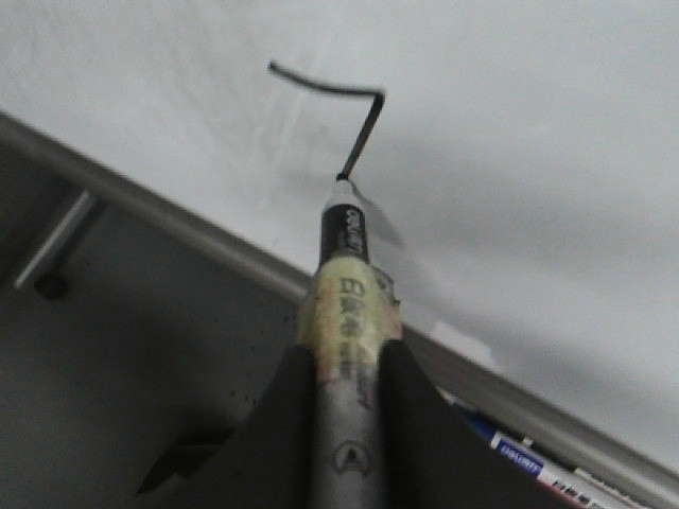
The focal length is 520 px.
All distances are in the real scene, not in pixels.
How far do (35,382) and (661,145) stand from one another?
53.13 inches

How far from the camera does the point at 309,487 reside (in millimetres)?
89

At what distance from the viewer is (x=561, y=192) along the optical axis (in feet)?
0.496

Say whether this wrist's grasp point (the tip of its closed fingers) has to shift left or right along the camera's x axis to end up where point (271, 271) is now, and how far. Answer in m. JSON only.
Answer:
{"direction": "left", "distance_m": 0.033}

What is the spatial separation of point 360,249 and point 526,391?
98 mm

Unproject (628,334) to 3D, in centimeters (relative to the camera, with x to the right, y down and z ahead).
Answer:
(8.8, 2.8, 16.2)

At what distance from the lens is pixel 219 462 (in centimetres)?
7.2

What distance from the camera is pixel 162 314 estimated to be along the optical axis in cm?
117.8

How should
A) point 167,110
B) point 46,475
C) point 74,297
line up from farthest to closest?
point 74,297
point 46,475
point 167,110

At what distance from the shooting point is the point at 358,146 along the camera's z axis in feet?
0.587

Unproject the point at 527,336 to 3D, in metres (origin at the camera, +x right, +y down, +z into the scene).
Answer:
(0.064, 0.032, 0.182)

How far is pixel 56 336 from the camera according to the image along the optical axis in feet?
3.967

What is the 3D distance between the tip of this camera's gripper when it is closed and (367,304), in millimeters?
19

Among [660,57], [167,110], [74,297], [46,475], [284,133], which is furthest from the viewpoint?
[74,297]

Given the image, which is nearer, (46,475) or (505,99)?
(505,99)

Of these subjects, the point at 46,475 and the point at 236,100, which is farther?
the point at 46,475

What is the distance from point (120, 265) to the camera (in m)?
1.234

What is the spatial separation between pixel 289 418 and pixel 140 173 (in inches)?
7.71

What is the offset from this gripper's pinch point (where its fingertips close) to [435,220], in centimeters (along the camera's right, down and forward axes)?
(3.1, -4.0, 6.0)

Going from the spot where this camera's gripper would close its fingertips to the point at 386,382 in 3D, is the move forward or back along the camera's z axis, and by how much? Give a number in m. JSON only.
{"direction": "back", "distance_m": 0.021}

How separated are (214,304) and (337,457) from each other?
3.651 ft

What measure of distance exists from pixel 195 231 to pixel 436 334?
0.120 m

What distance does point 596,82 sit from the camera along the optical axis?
0.437 ft

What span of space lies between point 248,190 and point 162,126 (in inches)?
1.88

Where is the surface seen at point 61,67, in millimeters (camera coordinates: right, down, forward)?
(-128, -80, 238)

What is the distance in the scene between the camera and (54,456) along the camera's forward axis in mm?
1118

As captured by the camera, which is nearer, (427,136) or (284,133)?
(427,136)
